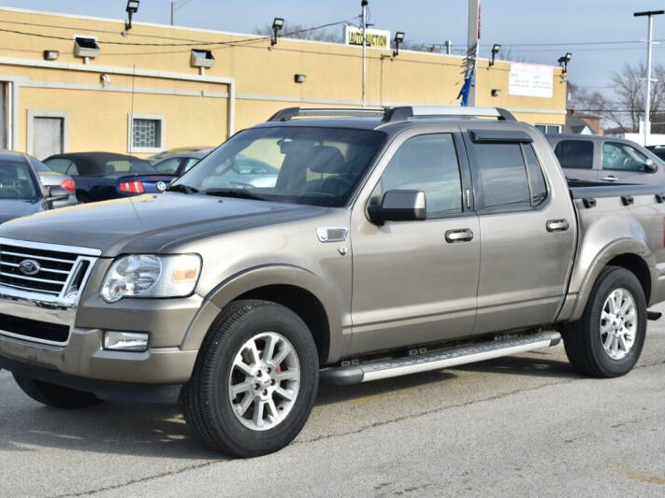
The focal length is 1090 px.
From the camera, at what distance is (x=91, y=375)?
17.5 feet

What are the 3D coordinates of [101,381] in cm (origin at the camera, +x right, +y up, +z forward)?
(-114, -66, 540)

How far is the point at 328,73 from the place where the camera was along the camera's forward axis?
129 feet

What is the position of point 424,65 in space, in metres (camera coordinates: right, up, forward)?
(3.58, 7.15, 42.64)

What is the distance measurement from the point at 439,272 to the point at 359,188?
75cm

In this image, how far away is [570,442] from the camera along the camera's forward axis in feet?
19.9

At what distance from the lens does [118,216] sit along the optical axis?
5906 mm

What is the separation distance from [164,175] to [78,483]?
39.4 feet

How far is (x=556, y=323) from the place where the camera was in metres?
7.61

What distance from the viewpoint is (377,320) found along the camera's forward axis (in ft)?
20.5

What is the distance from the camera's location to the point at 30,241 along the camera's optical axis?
570cm

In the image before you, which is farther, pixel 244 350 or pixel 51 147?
pixel 51 147

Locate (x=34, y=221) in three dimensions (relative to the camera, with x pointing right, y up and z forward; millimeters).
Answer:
(-1632, 148, 5970)

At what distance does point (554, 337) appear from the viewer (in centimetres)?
733

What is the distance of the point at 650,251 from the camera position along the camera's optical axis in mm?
8150

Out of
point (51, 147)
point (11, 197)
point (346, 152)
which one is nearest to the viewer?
point (346, 152)

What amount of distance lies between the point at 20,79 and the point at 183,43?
19.5 feet

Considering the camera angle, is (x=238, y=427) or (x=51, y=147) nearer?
(x=238, y=427)

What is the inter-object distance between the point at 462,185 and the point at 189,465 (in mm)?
2534

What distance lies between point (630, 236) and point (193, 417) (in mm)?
3857

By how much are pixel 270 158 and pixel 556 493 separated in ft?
9.29

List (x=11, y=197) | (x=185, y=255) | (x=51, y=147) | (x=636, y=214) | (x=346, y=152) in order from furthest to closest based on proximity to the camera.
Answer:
(x=51, y=147)
(x=11, y=197)
(x=636, y=214)
(x=346, y=152)
(x=185, y=255)
